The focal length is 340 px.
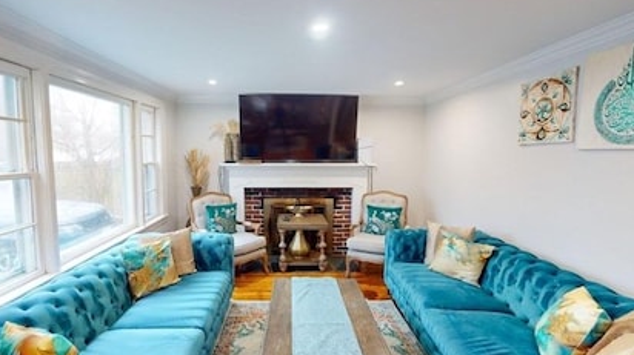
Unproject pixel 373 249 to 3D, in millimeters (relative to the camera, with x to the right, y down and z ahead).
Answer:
(635, 848, 3990)

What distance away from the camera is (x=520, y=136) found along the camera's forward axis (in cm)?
307

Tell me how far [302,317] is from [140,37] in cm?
218

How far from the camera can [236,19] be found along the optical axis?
1933 mm

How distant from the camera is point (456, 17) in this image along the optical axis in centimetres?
203

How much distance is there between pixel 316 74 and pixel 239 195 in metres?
2.10

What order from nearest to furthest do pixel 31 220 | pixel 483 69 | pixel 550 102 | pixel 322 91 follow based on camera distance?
pixel 31 220
pixel 550 102
pixel 483 69
pixel 322 91

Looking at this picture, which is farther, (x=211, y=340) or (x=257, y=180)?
(x=257, y=180)

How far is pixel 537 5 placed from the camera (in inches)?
74.2

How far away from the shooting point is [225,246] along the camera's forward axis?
298 cm

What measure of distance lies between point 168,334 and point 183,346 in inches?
6.8

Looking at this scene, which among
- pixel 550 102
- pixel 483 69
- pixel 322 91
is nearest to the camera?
pixel 550 102

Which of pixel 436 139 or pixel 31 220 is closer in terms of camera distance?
pixel 31 220

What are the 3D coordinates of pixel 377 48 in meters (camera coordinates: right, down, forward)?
(0.44, -0.97, 2.58)

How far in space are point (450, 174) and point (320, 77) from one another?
2.09m

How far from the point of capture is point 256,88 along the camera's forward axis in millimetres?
4072

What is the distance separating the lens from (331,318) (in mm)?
2223

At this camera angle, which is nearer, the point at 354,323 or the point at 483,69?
the point at 354,323

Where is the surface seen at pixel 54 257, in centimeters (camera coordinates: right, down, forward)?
(-184, 56, 224)

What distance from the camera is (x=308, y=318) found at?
2.22 metres

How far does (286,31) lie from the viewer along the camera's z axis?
215cm

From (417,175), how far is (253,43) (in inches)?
138

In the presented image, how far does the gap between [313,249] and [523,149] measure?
9.52 ft
